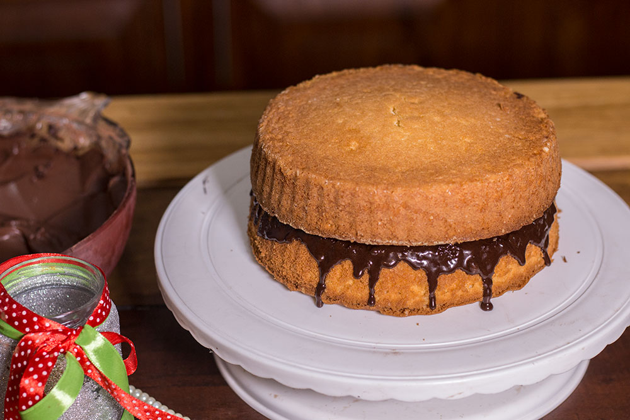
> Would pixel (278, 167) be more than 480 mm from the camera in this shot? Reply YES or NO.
YES
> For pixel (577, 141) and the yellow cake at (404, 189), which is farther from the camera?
I think pixel (577, 141).
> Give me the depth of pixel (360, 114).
I'd estimate 74.2 cm.
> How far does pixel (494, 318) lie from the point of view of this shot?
Close to 69.7 cm.
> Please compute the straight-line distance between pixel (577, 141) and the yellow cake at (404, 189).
About 37.2 cm.
